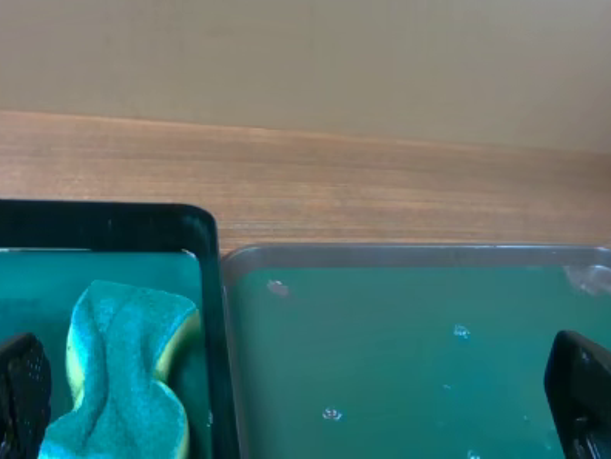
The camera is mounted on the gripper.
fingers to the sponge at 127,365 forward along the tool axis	0.11 m
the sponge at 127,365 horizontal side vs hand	left
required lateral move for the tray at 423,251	right
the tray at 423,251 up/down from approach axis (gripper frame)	0.17 m down
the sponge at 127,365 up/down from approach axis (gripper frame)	0.12 m down
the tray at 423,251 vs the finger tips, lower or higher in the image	higher
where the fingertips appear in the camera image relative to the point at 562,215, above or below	below
